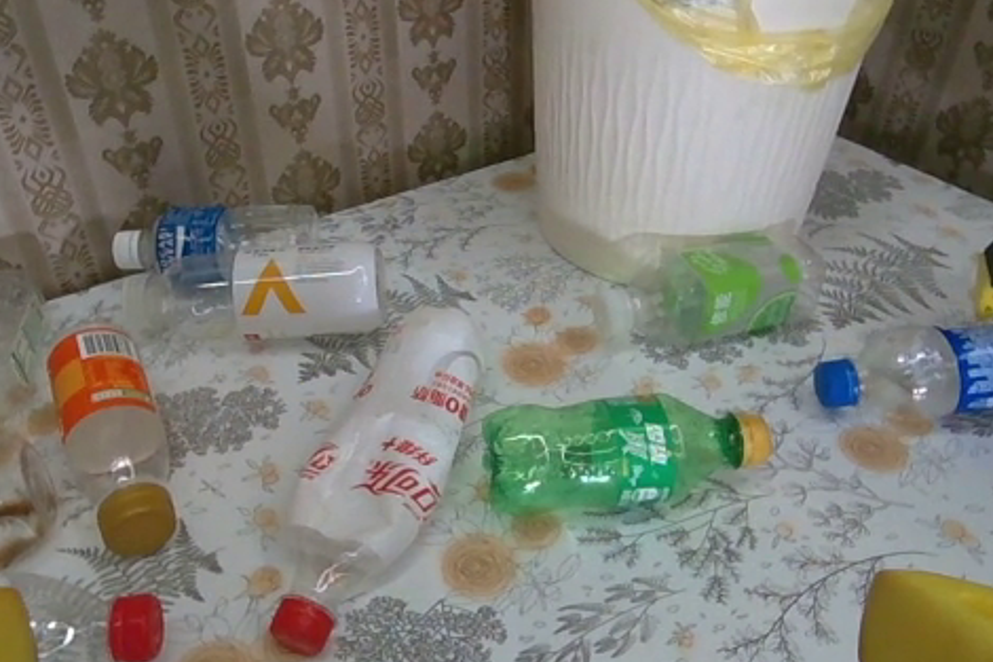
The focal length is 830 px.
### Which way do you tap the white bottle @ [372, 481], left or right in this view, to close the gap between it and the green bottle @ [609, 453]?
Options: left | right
right

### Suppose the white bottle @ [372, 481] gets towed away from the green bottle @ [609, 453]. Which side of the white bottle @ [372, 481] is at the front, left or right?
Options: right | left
left

